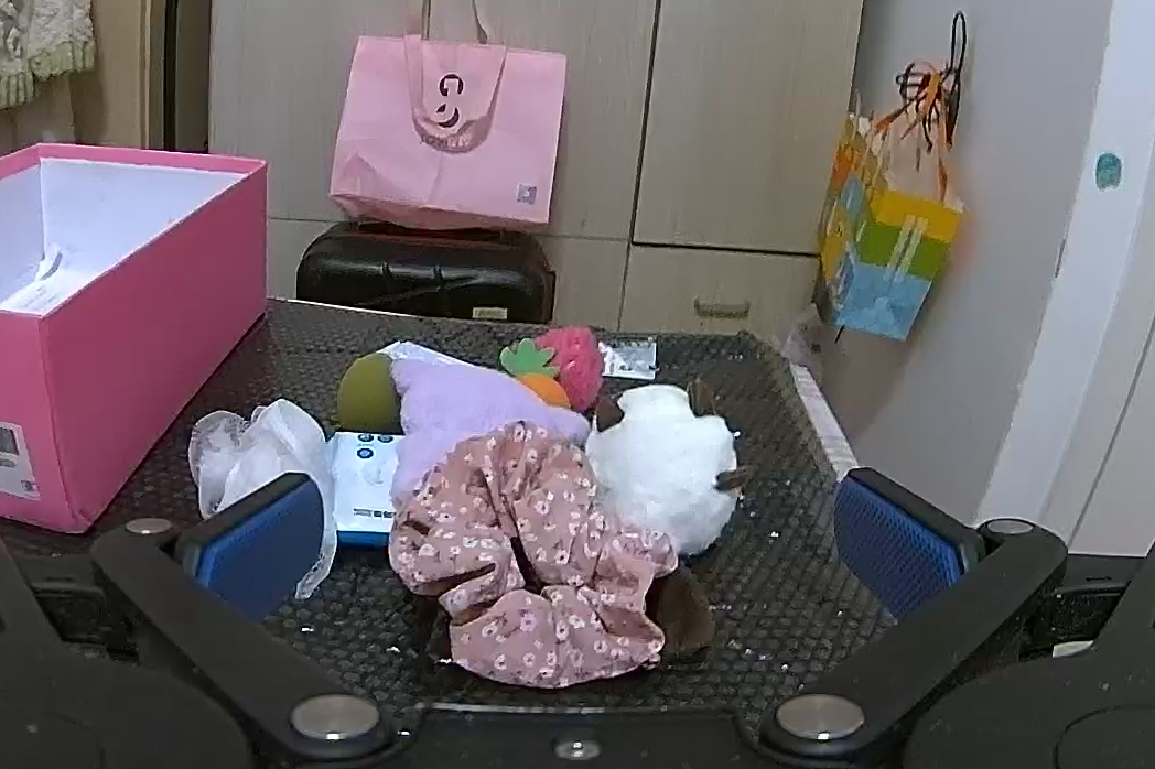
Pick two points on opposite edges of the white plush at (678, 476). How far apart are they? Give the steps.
Actual span ≈ 6.8 cm
Endpoints: (610, 426), (732, 515)
Apparent span = √((732 - 610)² + (515 - 426)²) = 151 px
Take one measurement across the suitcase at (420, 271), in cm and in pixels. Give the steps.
Actual span ≈ 35.3 cm
Endpoints: (299, 264), (554, 279)
Apparent span = √((554 - 299)² + (279 - 264)²) = 255 px
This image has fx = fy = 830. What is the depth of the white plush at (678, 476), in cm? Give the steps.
Distance from the camera = focal length × actual span / apparent span = 830 × 6.8 / 151 = 37.4 cm
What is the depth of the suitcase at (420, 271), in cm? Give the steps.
Distance from the camera = focal length × actual span / apparent span = 830 × 35.3 / 255 = 114.9 cm
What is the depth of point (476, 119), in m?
1.12
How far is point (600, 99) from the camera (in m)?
1.25
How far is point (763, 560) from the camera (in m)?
0.37
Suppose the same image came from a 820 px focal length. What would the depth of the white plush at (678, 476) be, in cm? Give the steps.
Distance from the camera = focal length × actual span / apparent span = 820 × 6.8 / 151 = 36.9 cm
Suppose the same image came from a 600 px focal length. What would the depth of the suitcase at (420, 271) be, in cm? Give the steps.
Distance from the camera = focal length × actual span / apparent span = 600 × 35.3 / 255 = 83.1 cm
